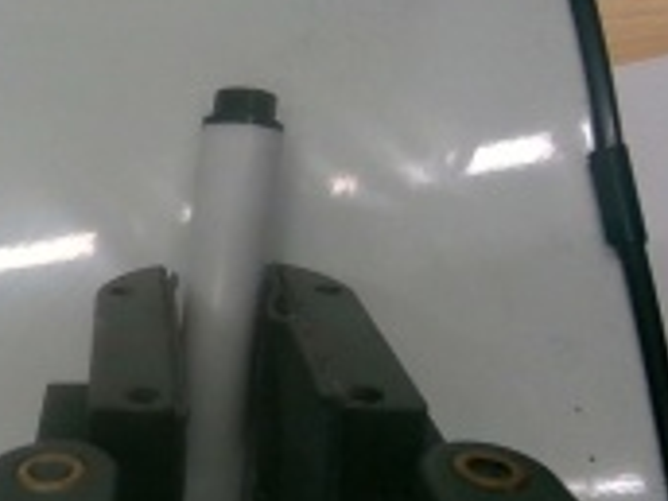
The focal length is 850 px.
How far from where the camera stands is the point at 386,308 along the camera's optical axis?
113 mm

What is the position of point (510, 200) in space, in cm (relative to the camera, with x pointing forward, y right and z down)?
(11.5, 2.1, -0.6)

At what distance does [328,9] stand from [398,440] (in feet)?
0.206

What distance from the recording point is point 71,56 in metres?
0.111

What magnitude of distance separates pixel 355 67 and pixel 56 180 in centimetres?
4.2

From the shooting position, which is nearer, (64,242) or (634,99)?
(64,242)

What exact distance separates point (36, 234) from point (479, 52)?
62 millimetres

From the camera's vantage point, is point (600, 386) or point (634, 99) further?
point (634, 99)

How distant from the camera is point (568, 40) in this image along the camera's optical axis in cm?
11.7

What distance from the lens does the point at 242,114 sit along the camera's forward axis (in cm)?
9.8

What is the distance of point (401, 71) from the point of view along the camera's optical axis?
0.115 m

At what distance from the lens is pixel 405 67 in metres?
0.115

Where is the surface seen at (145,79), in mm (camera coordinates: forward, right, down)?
(112, -25, -23)

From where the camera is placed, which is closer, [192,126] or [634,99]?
[192,126]

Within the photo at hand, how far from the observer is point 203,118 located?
0.112 m

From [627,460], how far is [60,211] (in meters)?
0.079

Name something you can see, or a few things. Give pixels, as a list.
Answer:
- marker (227, 308)

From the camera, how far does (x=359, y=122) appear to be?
0.374 ft
